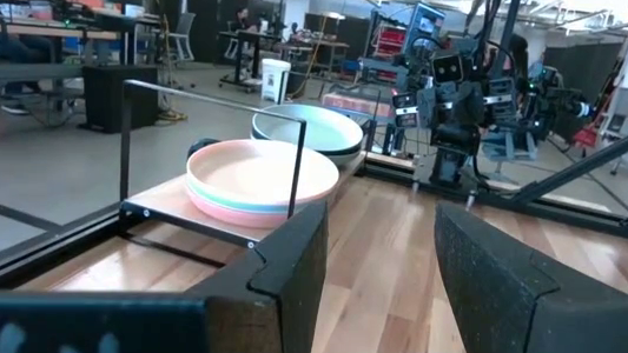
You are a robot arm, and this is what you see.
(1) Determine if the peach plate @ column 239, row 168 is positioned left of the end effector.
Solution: Yep.
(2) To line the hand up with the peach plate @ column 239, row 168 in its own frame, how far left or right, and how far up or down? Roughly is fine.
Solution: It's 16cm to the left and 14cm down in the gripper's frame.
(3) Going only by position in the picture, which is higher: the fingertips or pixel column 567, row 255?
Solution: The fingertips are higher in the picture.
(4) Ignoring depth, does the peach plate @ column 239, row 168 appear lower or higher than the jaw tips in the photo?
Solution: The peach plate @ column 239, row 168 is higher in the photo.
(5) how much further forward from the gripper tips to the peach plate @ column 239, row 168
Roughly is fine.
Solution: 39cm ahead.
